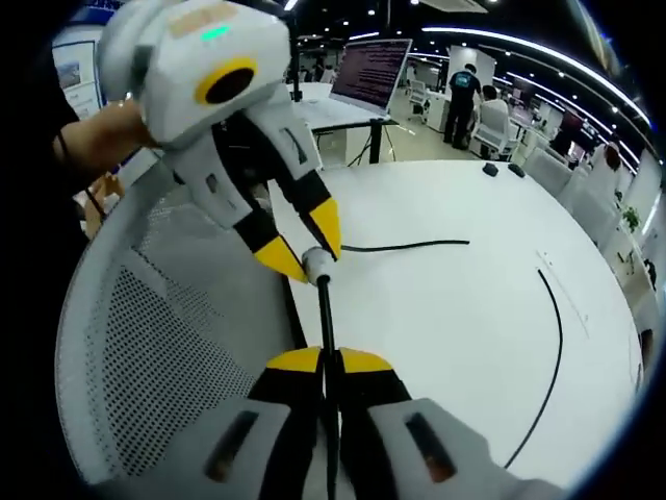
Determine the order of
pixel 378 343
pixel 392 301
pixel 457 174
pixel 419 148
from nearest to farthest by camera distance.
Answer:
pixel 378 343
pixel 392 301
pixel 457 174
pixel 419 148

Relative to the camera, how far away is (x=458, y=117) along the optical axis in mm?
2553

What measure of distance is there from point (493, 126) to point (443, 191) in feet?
8.04

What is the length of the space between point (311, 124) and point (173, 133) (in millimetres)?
443

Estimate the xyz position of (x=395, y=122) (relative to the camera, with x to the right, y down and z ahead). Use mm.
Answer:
(171, -355, 506)

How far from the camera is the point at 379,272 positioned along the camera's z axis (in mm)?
336

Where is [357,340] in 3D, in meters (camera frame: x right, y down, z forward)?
(0.031, 0.111, 0.263)

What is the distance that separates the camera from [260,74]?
0.07 metres

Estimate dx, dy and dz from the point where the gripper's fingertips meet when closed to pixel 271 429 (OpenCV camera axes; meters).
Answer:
(-0.020, -0.016, -0.084)

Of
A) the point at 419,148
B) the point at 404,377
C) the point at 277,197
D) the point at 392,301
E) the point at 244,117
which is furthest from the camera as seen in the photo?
the point at 419,148

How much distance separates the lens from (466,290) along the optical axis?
308mm

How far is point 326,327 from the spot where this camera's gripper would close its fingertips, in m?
0.02

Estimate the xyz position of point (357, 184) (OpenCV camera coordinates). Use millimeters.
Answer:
(59, -164, 513)

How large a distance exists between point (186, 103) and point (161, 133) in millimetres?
18

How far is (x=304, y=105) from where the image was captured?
59.6 cm

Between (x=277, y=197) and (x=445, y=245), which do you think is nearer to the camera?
(x=445, y=245)

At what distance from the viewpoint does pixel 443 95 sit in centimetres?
297.9

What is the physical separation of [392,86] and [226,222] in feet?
1.78

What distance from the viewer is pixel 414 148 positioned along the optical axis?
2.70 m

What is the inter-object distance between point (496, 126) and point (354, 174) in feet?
8.38

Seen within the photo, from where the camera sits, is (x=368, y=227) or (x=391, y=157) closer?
(x=368, y=227)

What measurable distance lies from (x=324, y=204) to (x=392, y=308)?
208 millimetres

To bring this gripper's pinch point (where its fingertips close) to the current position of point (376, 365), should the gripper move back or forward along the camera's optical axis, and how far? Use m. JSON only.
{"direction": "back", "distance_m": 0.035}

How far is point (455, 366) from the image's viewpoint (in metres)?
0.23

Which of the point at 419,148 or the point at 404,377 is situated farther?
the point at 419,148

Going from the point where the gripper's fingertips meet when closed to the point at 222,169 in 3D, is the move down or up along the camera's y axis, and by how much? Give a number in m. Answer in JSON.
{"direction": "up", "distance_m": 0.109}

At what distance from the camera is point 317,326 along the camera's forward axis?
0.905ft
